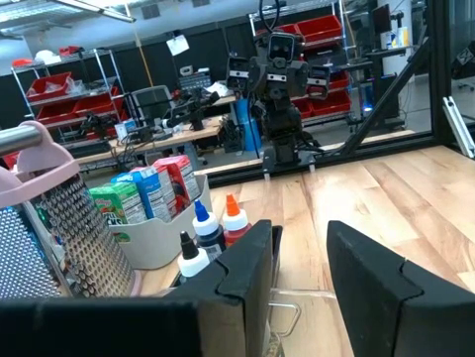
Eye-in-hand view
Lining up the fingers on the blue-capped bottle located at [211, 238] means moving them 8.1 centimetres to the left and 13.3 centimetres down.
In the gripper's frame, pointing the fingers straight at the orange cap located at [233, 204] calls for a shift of 5.5 centimetres to the left and 9.3 centimetres down.
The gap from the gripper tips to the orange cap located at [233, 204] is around 26.0 centimetres.
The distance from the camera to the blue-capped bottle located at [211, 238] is 37.1 centimetres.
